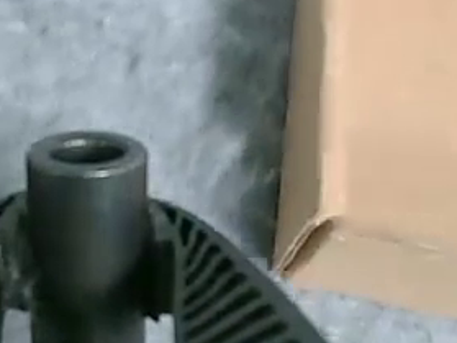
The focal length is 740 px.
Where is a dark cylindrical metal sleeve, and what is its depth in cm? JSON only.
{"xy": [85, 176], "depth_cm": 10.8}
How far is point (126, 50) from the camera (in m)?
0.217
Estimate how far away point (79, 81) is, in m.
0.209
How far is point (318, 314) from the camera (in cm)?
18.1
